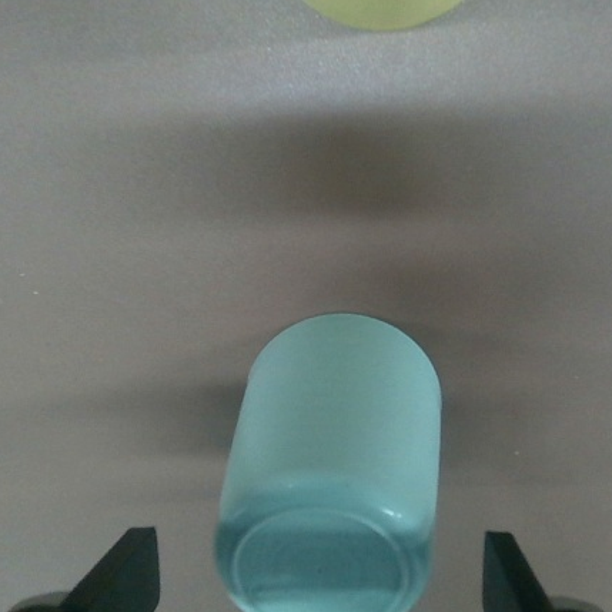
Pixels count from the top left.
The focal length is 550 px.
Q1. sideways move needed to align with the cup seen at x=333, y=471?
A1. Close to 0.003 m to the right.

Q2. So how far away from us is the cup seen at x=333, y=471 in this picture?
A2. 0.130 m or so.

